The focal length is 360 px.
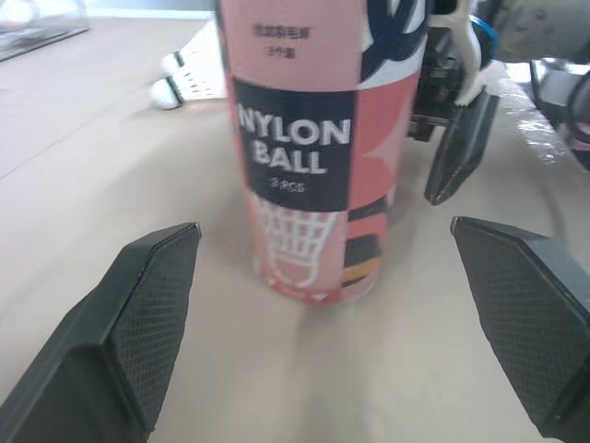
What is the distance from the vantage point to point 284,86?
9.6 centimetres

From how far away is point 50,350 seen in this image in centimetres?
5.5

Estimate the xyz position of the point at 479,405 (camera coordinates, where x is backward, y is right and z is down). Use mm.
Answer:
(-119, 61, 62)

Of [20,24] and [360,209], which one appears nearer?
[360,209]

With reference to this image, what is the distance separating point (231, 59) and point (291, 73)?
0.020 m

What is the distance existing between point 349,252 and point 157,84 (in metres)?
0.253

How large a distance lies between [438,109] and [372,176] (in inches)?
4.91

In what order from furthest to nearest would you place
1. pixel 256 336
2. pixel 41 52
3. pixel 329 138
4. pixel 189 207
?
pixel 41 52, pixel 189 207, pixel 256 336, pixel 329 138

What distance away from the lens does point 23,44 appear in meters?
0.479

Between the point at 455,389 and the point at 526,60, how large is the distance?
0.249 m

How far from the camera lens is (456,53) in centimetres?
19.5

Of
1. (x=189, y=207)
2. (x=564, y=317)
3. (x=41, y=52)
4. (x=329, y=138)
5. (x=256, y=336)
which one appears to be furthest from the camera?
(x=41, y=52)

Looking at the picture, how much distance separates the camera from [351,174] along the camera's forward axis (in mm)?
113

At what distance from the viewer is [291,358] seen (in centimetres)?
13.5

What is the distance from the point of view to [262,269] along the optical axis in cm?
16.2

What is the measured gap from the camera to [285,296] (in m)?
0.158

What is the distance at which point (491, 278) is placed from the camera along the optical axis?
8.2cm

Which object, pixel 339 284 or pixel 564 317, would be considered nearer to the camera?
pixel 564 317

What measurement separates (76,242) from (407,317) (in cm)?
16.7

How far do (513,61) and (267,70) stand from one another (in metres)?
0.251

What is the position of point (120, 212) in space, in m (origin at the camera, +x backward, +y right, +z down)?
(-0.204, -0.100, -0.004)

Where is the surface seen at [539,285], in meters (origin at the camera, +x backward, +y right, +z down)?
(-0.066, 0.045, 0.012)

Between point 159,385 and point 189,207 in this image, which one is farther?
point 189,207
